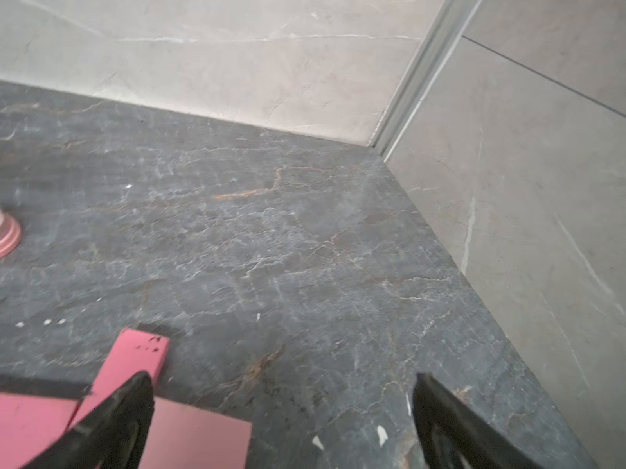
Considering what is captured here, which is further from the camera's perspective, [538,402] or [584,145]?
[584,145]

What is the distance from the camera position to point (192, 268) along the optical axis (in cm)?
20.9

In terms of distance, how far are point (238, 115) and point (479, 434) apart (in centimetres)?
44.6

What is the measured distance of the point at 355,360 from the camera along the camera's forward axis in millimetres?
210

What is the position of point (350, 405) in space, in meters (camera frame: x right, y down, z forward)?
(0.025, 0.111, 0.187)

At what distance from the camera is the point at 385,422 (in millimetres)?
189

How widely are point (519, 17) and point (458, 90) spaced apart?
0.089 m

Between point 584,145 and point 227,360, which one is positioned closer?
point 227,360

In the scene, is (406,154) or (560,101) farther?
(406,154)

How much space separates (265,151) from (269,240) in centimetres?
15.6

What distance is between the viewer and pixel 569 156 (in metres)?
0.307

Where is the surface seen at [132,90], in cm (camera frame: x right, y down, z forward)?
(-25.7, -19.1, 35.0)

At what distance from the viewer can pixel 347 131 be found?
50.2 cm

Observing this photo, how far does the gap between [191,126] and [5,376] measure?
0.972 feet

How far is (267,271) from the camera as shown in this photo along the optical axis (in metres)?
0.234

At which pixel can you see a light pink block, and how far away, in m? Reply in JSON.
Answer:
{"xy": [140, 355], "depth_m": 0.145}

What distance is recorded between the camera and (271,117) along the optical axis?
17.17 inches

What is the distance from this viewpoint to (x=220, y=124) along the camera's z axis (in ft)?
1.200
